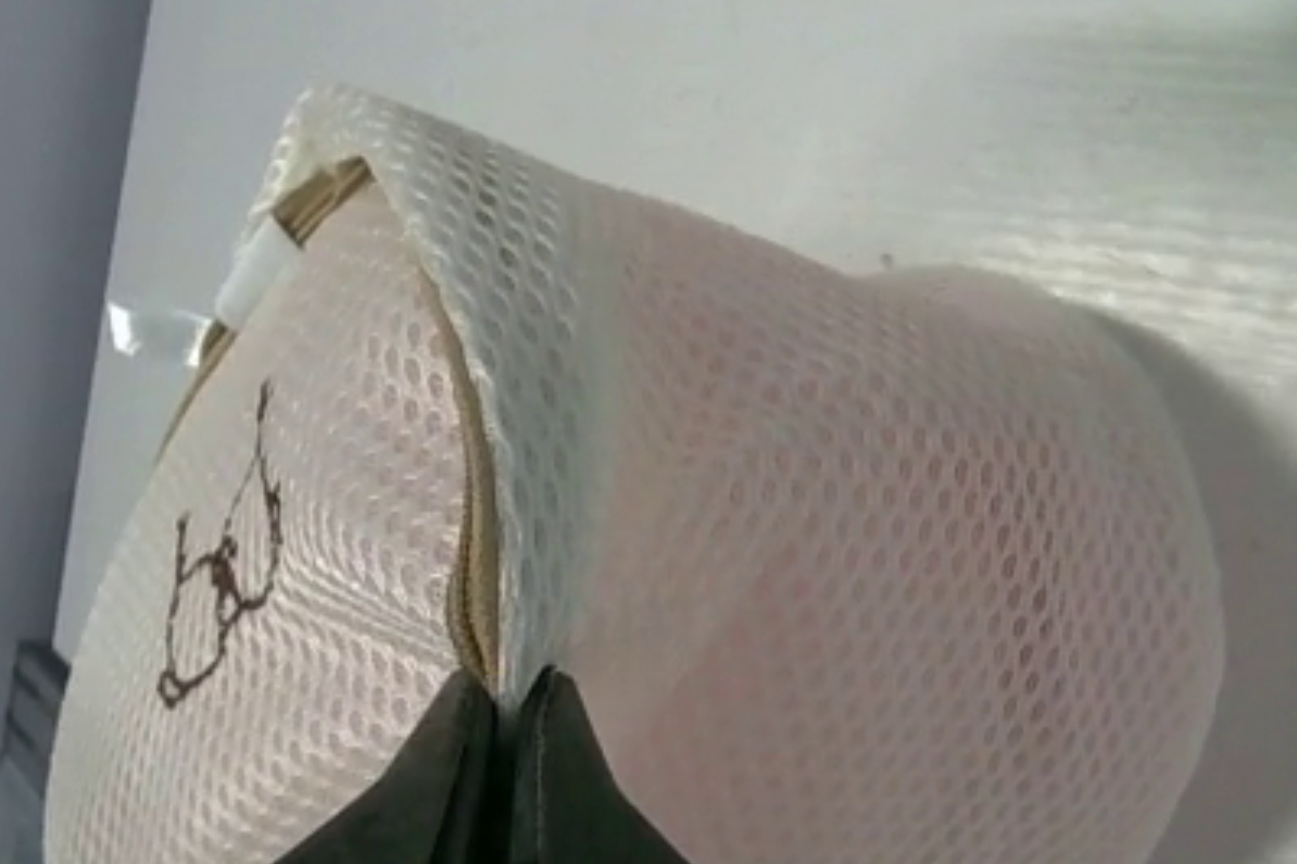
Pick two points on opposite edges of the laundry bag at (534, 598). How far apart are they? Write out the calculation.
True size ~ 19.4 cm
Opposite edges: (149, 488), (1183, 785)
Size in the image = sqrt((1183 - 149)**2 + (785 - 488)**2) = 1076 px
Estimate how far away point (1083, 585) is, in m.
0.202
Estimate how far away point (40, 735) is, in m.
0.729
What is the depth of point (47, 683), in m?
0.725
